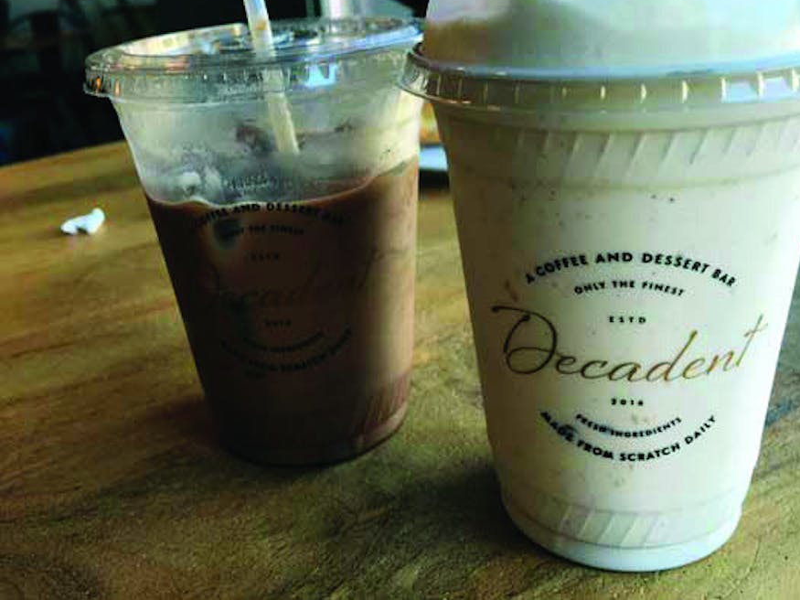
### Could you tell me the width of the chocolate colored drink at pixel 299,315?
Around 0.076 m across.

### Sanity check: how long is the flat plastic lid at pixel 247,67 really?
I'd put the flat plastic lid at pixel 247,67 at 0.093 m.

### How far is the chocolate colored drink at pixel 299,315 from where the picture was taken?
The depth is 0.366 m.

